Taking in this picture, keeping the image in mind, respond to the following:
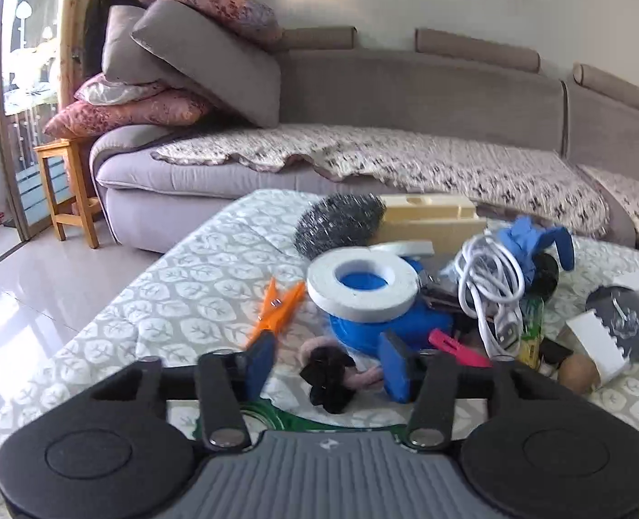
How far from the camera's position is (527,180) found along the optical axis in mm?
543

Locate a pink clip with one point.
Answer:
[468,355]

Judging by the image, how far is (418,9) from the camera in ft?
2.976

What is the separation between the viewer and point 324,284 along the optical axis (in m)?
0.152

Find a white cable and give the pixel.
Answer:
(494, 284)

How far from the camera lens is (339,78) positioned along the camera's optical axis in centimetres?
103.5

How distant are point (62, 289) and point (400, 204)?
920 millimetres

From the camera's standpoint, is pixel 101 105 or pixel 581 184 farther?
pixel 101 105

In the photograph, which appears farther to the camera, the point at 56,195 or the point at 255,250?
the point at 56,195

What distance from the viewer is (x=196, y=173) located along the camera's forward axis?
670 millimetres

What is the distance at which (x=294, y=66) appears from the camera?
1048 mm

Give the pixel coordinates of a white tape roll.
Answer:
(362,286)

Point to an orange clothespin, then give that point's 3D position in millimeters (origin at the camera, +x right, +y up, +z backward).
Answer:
(275,309), at (-22, -24, -166)

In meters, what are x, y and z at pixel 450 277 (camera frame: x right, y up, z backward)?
(0.058, -0.008, -0.144)

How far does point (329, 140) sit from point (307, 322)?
714mm

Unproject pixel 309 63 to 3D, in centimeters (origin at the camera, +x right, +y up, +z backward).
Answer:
(-3.7, 67.5, -103.5)

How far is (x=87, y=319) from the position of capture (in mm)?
642

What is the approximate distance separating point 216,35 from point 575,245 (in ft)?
3.149

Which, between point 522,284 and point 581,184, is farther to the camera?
point 581,184

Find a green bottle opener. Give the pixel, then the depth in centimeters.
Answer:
[291, 418], 11.7 centimeters

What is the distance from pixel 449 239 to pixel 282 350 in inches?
5.48

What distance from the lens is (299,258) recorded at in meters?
0.224
